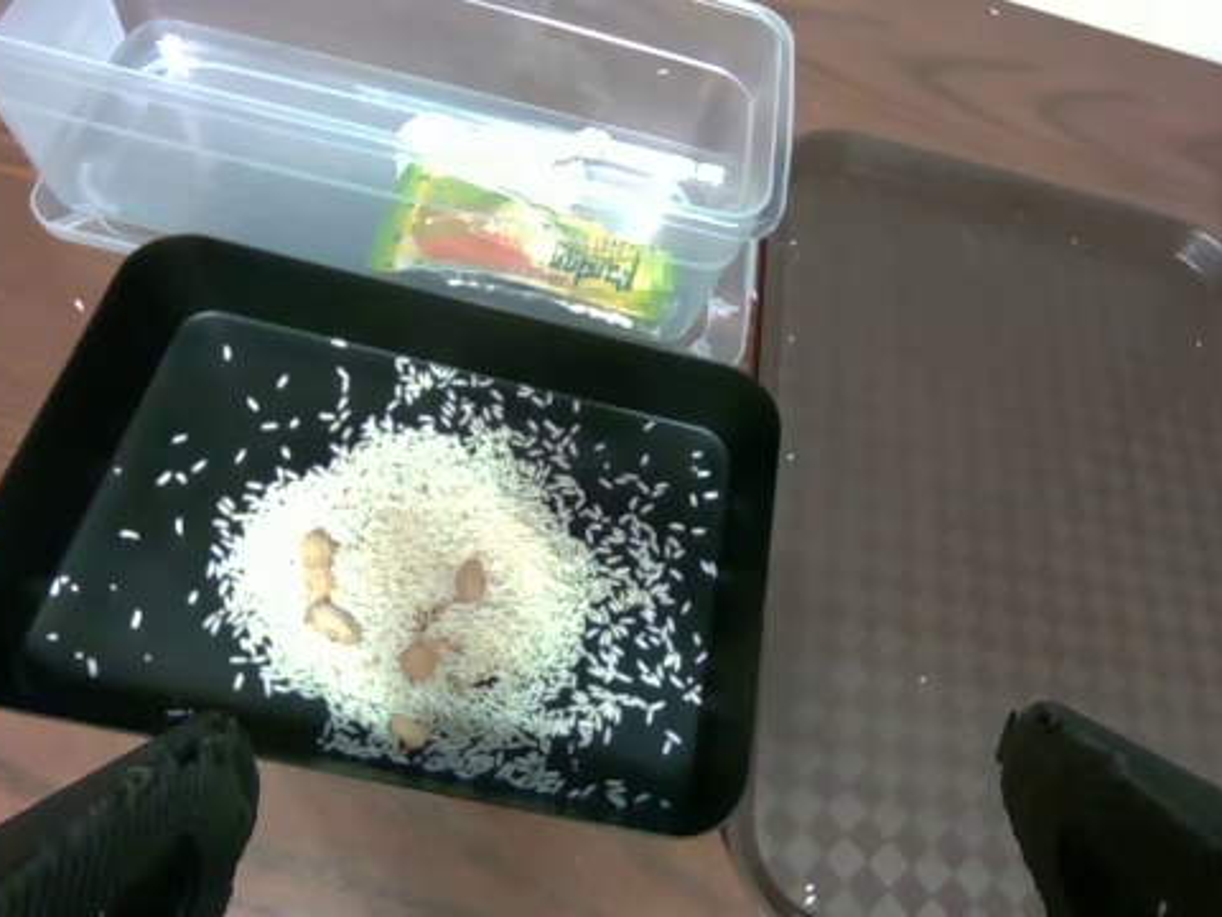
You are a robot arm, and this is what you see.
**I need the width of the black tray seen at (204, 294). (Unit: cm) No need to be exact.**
Measured across, the black tray seen at (204, 294) comes to 19 cm.

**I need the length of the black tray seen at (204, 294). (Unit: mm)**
The span of the black tray seen at (204, 294) along its longest direction is 272 mm.

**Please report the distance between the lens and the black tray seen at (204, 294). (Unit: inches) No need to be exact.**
The estimated depth of the black tray seen at (204, 294) from the camera is 14 in.

